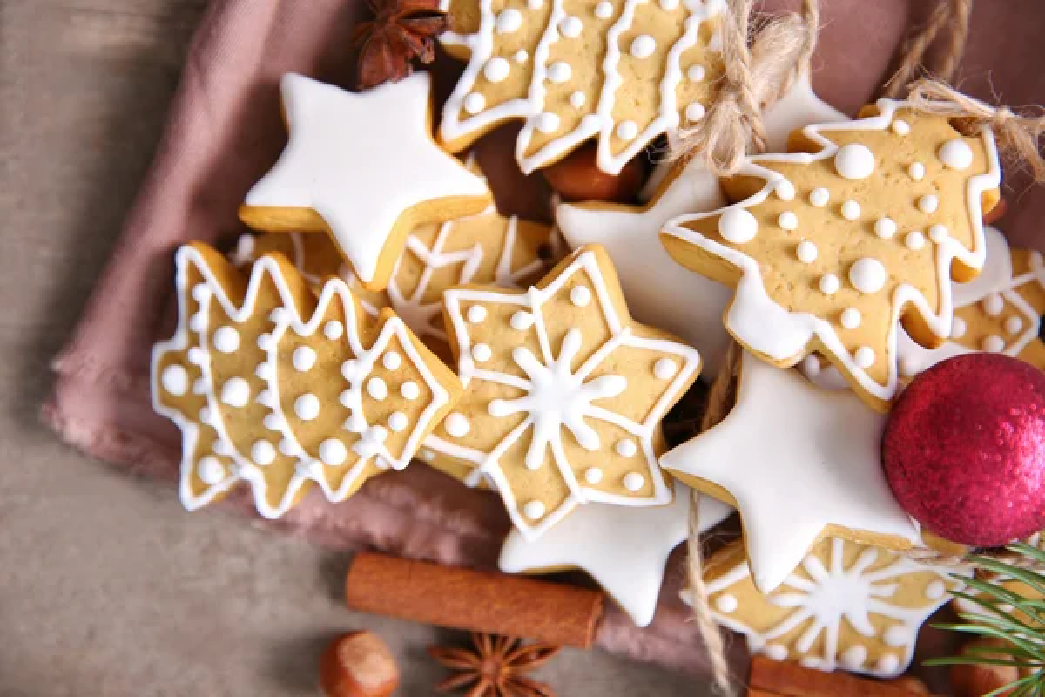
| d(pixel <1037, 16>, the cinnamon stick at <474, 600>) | 22cm |
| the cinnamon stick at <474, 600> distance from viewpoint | 41cm |
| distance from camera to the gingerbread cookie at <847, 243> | 37cm |
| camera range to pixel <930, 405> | 35cm |
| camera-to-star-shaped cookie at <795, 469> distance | 37cm |
